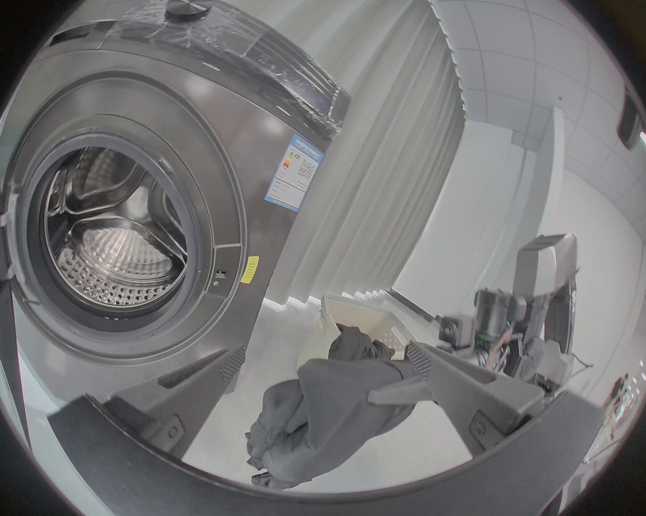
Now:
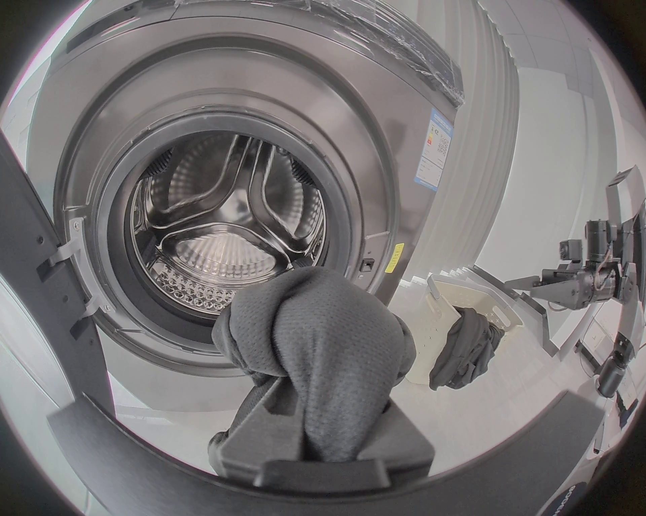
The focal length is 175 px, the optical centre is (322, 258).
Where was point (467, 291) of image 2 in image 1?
[362, 311]
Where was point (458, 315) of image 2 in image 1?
[339, 333]
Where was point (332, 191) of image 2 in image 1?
[177, 203]
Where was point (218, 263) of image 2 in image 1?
[115, 256]
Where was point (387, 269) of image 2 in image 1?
[242, 279]
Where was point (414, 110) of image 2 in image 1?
[270, 135]
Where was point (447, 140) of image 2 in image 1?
[313, 165]
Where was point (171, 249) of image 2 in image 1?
[79, 236]
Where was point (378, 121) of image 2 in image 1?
[226, 145]
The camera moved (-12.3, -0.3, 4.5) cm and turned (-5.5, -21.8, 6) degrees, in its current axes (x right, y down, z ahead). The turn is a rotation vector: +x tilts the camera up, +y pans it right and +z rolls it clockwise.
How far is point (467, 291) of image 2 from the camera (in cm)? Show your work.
Match in image 1: (362, 311)
Lens distortion: too large to triangulate
Depth by eye ≈ 58.0 cm
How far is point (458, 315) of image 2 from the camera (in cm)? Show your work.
Match in image 1: (339, 333)
Lens distortion: too large to triangulate
Depth by eye ≈ 36.9 cm
